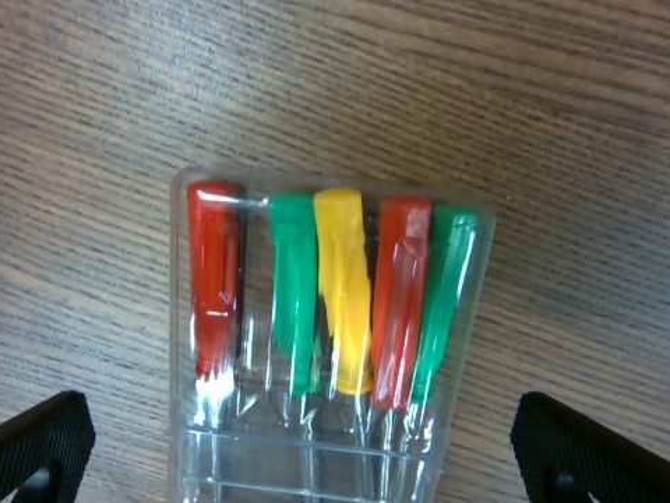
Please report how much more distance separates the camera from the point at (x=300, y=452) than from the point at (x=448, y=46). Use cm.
2.9
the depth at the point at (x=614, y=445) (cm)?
7.1
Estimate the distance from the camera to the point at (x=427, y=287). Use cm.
10.9
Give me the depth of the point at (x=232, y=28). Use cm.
10.8
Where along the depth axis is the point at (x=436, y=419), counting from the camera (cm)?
13.6
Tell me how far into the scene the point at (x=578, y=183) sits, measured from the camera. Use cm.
11.8
